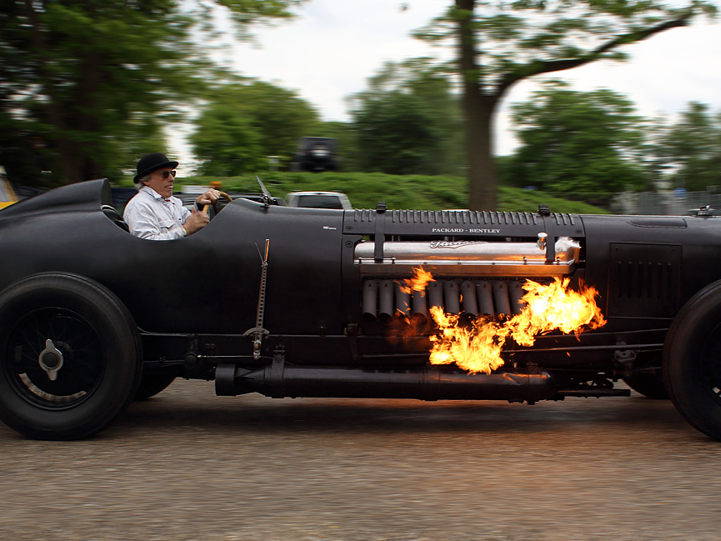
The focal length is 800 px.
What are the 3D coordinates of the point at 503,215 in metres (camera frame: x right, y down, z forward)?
(0.83, -0.32, 4.65)

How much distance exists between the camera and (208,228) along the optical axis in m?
4.39

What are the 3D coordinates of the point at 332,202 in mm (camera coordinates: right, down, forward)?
(-562, -1375, 16306)

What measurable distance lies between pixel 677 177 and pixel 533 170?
716 centimetres

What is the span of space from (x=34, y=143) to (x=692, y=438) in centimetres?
1171

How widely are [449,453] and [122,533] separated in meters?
1.72

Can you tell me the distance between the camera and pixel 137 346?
4.15 metres

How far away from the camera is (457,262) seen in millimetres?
4348

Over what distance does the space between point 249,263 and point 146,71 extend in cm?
880

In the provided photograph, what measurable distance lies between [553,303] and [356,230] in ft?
3.77

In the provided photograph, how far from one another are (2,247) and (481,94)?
29.2ft

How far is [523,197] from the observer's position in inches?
921

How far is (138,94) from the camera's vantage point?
12.3m

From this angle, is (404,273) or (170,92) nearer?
(404,273)

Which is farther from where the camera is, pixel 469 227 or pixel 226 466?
pixel 469 227

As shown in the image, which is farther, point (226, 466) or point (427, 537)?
point (226, 466)

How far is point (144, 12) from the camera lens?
12.3 m

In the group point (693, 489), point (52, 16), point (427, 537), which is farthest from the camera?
point (52, 16)

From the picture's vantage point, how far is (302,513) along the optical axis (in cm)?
313

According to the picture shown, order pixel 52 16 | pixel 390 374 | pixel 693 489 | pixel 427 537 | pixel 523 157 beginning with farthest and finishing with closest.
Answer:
pixel 523 157 > pixel 52 16 > pixel 390 374 > pixel 693 489 > pixel 427 537

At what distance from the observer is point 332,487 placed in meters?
3.46

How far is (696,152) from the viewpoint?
32.7m

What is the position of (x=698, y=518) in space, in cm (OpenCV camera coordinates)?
(129, 95, 309)
